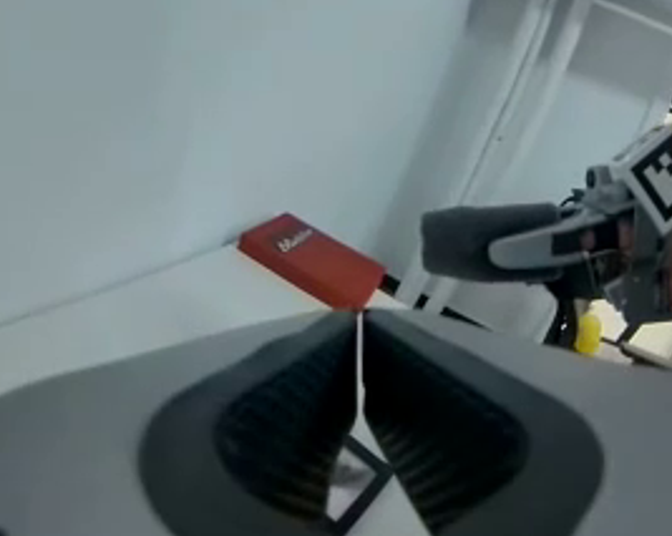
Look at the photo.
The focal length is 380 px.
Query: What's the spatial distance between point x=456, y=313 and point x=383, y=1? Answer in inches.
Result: 70.5 in
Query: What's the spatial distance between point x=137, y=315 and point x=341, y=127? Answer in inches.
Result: 26.0 in
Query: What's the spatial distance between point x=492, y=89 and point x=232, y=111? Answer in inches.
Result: 63.4 in
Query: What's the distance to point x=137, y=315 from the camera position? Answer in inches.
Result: 19.5 in
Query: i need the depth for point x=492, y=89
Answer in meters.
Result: 1.655 m
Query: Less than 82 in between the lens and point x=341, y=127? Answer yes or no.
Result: Yes
